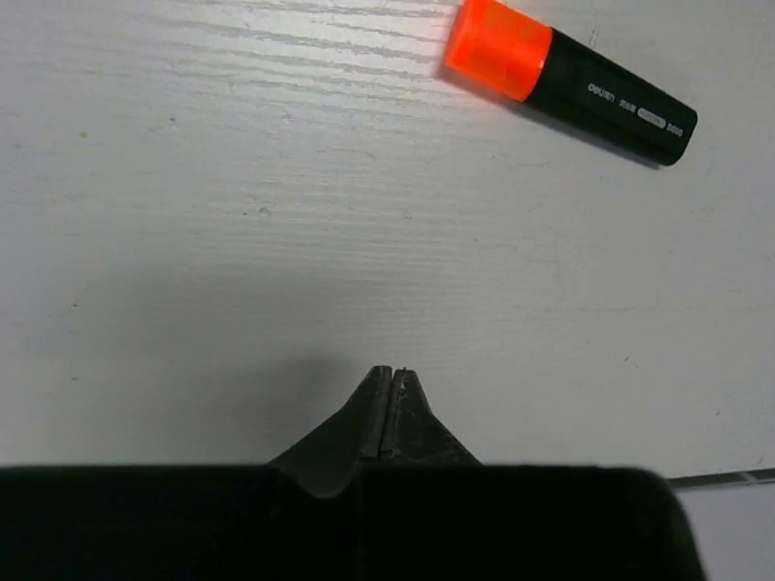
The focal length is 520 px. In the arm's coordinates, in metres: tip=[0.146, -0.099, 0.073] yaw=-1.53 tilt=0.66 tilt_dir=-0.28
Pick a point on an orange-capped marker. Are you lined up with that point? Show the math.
Orange-capped marker: at (518, 56)
Spot straight below the gripper: (361, 321)
Error right in the picture ≈ 0.054 m
Error up in the picture ≈ 0.098 m
Picture right, in the arm's axes = (cos(yaw), sin(yaw)) = (cos(-1.53), sin(-1.53)) = (0.041, -0.999)
Picture up, in the arm's axes = (-sin(yaw), cos(yaw)) = (0.999, 0.041)
Move = error right × picture right + error up × picture up = 0.054 × (0.041, -0.999) + 0.098 × (0.999, 0.041) = (0.100, -0.050) m
New position = tip + move = (0.146, -0.099) + (0.100, -0.050) = (0.246, -0.149) m
Distance to move = √(0.100² + (-0.050)²) = 0.112 m
Lined up (within 0.02 m)? 0.112 ≥ 0.02, so no
